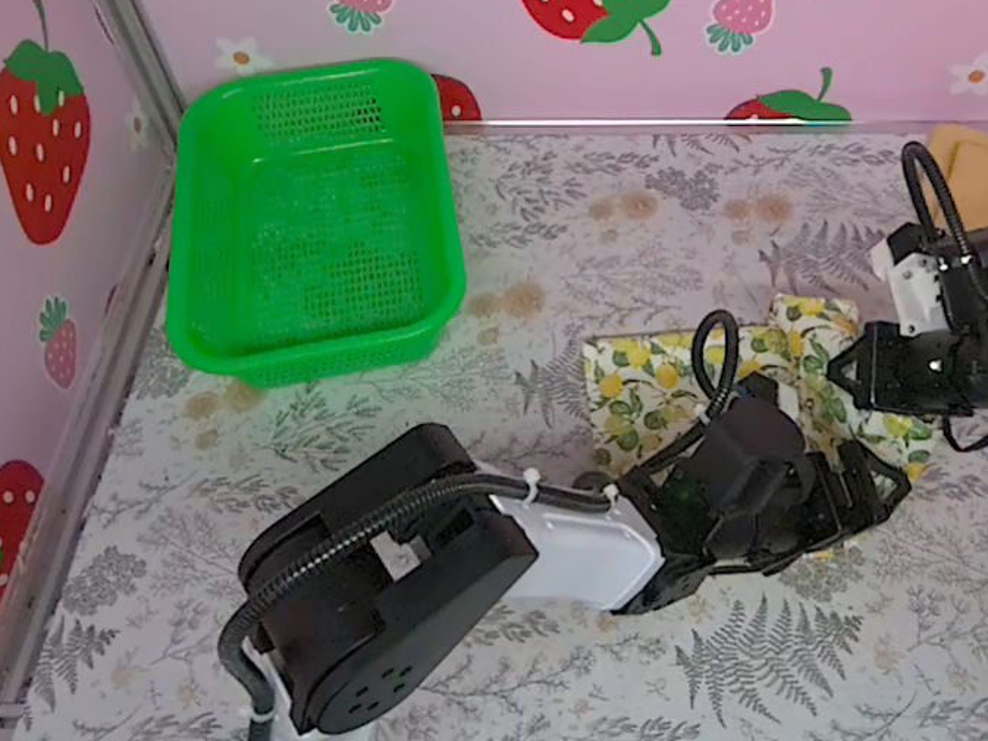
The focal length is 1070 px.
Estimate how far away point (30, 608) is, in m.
0.929
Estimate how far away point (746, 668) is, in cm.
85.9
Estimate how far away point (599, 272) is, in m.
1.114
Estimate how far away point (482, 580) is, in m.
0.505
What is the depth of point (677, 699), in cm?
84.6
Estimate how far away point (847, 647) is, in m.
0.871
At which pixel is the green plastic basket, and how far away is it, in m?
(314, 235), 1.138 m
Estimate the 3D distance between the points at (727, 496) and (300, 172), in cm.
68.4
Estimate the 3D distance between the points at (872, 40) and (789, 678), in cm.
67.0
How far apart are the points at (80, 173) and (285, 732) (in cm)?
72.4
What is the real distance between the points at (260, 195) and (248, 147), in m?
0.055
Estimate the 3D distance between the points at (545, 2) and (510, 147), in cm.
17.8
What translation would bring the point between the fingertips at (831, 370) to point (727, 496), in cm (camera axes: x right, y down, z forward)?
-10.2, 6.5, -16.9
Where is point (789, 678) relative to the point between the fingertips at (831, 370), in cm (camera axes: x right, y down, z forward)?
-4.3, 23.9, -5.2
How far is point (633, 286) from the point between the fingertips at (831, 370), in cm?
26.7
